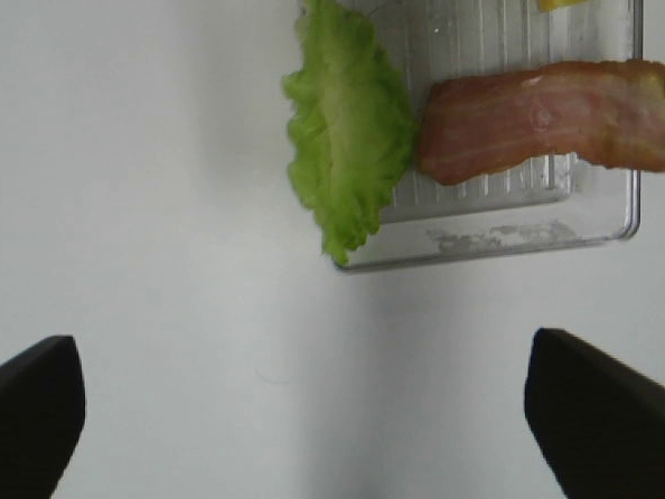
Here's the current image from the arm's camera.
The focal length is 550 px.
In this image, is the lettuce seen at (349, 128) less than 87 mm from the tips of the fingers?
nope
